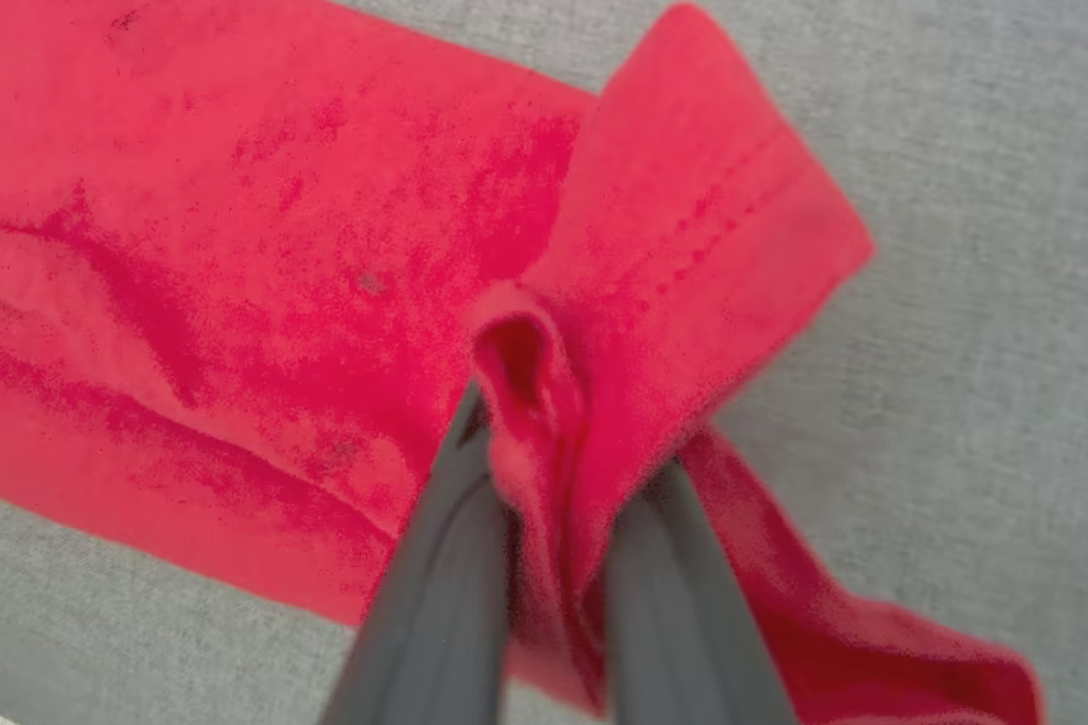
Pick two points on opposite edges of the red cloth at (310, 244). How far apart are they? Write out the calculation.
Physical size ~ 14.1 cm
Edges: (192, 567), (392, 25)
Apparent size = sqrt((392 - 192)**2 + (567 - 25)**2) = 578 px
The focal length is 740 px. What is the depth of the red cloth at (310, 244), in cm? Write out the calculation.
Depth = focal length * physical size / apparent size = 740 * 14.1 / 578 = 18.1 cm
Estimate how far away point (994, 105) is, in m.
0.156
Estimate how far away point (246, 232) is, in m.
0.177
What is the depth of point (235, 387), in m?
0.173
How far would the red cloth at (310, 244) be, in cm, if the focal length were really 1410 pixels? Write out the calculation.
Depth = focal length * physical size / apparent size = 1410 * 14.1 / 578 = 34.4 cm
